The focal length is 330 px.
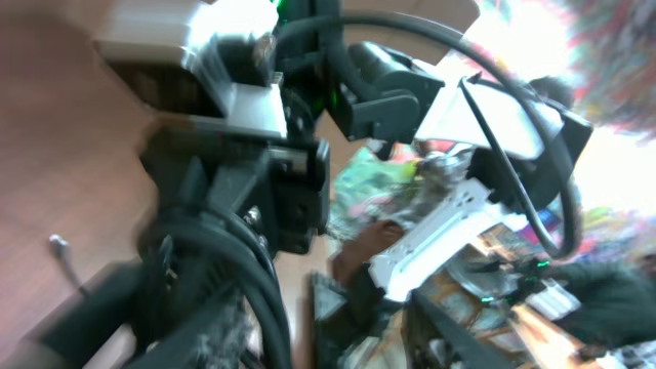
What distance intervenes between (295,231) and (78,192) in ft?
1.362

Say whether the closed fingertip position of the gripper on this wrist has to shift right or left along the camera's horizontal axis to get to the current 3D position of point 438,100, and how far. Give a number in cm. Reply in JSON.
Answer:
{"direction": "right", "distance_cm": 8.8}

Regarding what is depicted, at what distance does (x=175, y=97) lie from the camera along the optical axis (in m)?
0.138

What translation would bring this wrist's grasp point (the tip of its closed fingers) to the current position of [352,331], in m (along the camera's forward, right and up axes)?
(0.408, 0.036, -0.188)

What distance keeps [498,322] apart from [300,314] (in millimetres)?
1287

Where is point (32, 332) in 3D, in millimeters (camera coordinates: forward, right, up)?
(306, -276, -137)

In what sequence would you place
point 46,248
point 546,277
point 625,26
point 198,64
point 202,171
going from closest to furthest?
point 198,64 < point 202,171 < point 46,248 < point 546,277 < point 625,26

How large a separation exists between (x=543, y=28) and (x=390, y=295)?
2.526 metres

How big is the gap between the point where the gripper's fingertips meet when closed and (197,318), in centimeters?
3.7

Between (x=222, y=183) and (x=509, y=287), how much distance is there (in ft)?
5.733

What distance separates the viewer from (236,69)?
0.133 meters

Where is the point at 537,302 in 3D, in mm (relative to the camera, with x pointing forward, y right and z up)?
(1496, 950, -534)

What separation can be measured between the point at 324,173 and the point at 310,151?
0.014 meters

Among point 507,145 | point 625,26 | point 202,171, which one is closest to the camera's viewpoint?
point 202,171

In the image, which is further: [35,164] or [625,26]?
[625,26]

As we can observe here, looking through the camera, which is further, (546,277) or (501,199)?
(546,277)

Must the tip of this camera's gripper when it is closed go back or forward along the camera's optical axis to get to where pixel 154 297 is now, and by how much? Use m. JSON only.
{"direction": "forward", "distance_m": 0.034}

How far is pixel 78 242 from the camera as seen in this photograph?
0.398m

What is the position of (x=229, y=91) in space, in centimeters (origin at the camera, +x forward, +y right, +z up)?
(13.9, -4.2, 3.9)

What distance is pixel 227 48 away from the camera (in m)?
0.126

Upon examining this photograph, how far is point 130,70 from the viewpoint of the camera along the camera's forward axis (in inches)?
4.95

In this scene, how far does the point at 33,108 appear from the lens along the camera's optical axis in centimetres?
50.4

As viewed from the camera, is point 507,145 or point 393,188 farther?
point 393,188

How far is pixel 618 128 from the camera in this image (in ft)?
8.187

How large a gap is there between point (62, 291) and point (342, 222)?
2556 mm

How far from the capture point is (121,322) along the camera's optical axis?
11.9 centimetres

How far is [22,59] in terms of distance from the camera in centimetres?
56.4
